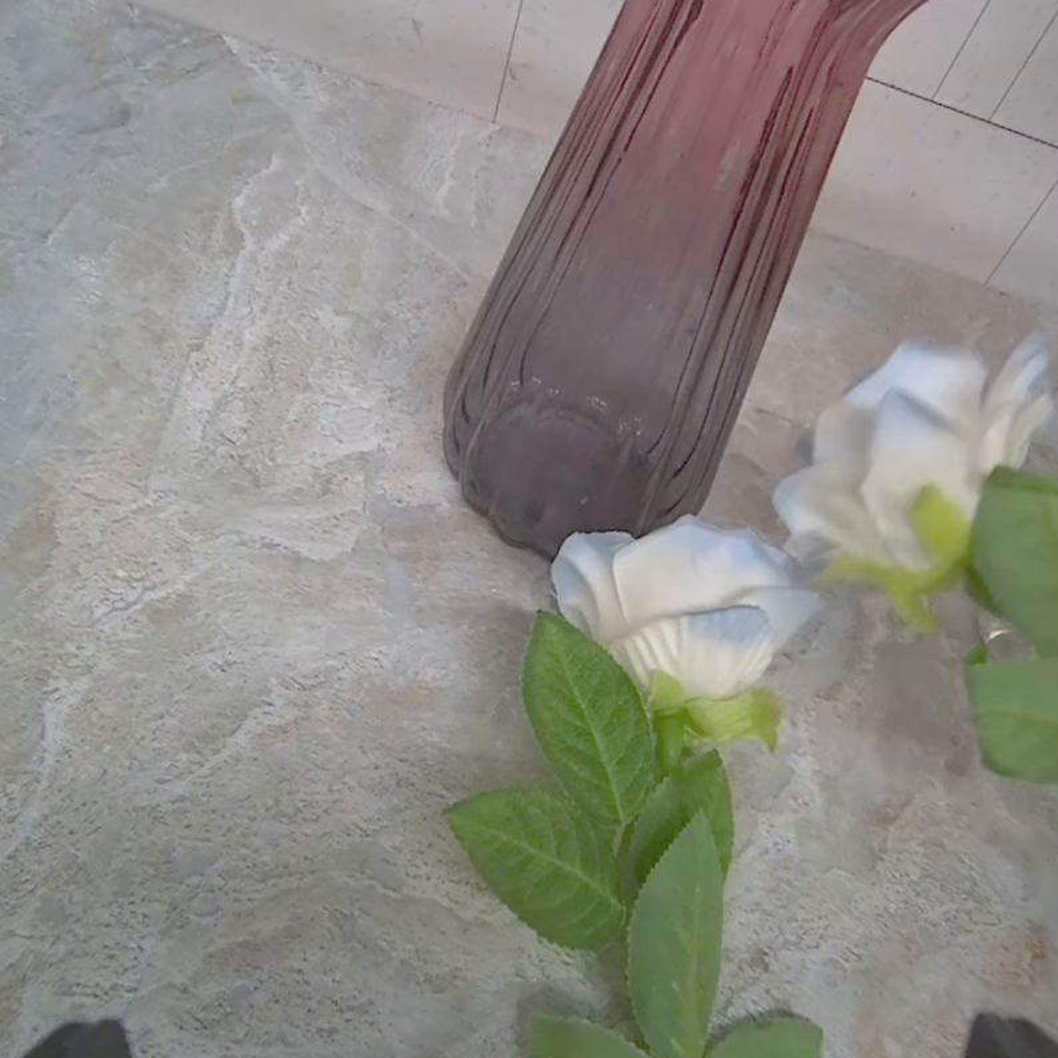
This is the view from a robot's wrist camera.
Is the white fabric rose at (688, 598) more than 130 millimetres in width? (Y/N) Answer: N.
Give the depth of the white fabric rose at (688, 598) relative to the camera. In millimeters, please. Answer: Somewhere near 261 millimetres.
